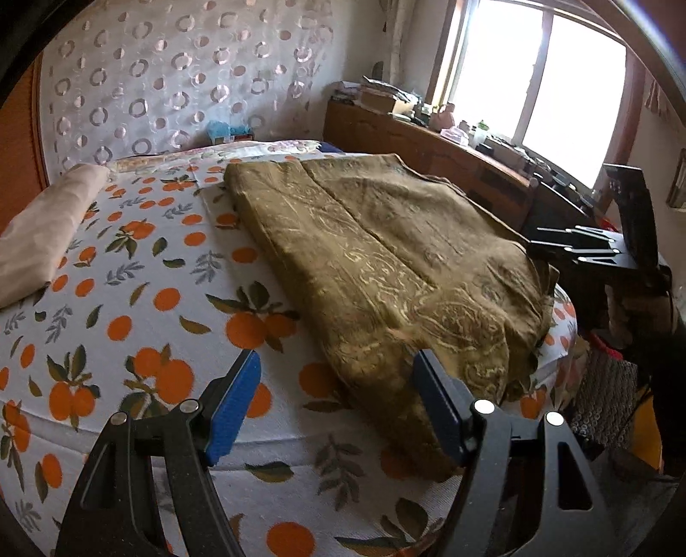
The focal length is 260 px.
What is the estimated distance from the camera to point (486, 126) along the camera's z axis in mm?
1250

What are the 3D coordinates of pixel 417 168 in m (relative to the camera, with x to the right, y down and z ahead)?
(0.503, -0.735, 1.461)

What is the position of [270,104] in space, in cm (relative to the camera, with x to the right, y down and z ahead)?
(-50.1, -141.5, 164.0)

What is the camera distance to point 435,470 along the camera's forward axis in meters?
0.093

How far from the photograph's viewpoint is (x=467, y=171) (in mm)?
1208

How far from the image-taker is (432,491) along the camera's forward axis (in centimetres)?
9.8

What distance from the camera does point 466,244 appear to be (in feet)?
0.759

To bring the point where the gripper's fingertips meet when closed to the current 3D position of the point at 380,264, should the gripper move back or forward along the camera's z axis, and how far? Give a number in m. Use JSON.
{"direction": "forward", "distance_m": 0.061}

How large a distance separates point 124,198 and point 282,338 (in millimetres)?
276

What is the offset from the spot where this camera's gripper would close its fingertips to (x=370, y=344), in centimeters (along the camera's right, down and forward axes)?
(1.8, -0.5, 0.4)

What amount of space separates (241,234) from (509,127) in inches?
75.11

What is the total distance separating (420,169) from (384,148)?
329mm

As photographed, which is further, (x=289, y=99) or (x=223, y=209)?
(x=289, y=99)

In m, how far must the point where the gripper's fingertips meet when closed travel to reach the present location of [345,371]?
0.009

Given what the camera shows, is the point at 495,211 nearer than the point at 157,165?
No

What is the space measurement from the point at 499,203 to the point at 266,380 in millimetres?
1420

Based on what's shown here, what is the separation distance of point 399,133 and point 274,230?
1.653m

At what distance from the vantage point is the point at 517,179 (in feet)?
3.287

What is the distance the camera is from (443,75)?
4.556ft

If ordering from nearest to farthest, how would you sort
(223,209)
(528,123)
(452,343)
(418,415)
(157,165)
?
(418,415)
(452,343)
(223,209)
(157,165)
(528,123)

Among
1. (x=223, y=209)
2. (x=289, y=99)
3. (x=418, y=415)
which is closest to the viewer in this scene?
(x=418, y=415)

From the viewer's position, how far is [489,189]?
1145 mm

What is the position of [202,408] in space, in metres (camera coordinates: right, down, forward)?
(-0.043, 0.038, 0.071)

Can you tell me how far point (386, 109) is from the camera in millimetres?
1474

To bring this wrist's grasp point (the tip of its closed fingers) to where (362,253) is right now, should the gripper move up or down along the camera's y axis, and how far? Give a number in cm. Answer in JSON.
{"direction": "up", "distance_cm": 6.1}

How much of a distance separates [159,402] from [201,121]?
2.059 meters

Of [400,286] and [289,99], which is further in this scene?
[289,99]
